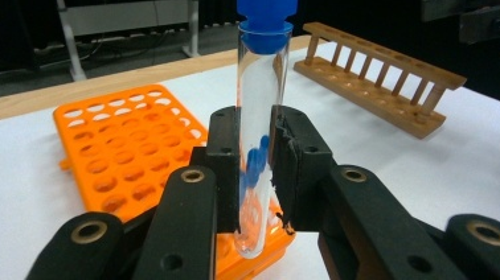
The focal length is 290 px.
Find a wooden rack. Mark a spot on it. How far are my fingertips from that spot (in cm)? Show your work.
Where the fingertips would meet: pixel (255, 138), depth ≈ 11.2 cm
Wooden rack: pixel (413, 116), depth ≈ 40.5 cm
Forward = object depth − fingertip depth = 40.5 − 11.2 = 29.3 cm
Right of the fingertips ≈ 25.4 cm
Down from the fingertips ≈ -1.3 cm
Straight-line distance = √(forward² + right² + down²) = √(29.3² + 25.4² + (-1.3)²) = 38.8 cm
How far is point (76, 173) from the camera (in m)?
0.23
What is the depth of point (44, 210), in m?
0.25
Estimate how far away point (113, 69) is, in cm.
178.1
